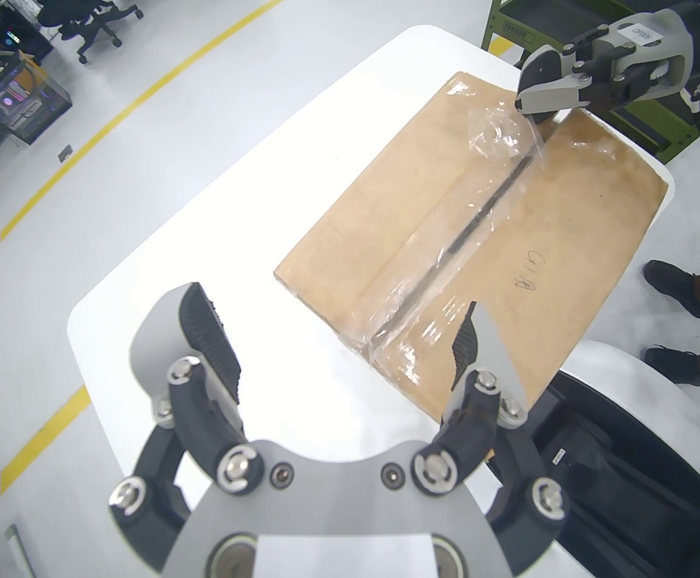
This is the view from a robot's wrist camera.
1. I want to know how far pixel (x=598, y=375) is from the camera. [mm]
It's 551 mm away.
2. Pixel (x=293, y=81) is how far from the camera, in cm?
Close to 146.4 cm.
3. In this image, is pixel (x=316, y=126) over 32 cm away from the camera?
Yep.
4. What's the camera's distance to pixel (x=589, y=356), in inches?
Pixel (x=589, y=356) sits about 22.5 in away.
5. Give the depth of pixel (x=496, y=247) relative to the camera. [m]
It's 0.226 m away.
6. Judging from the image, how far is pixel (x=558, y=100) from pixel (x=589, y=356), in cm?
62.8 cm
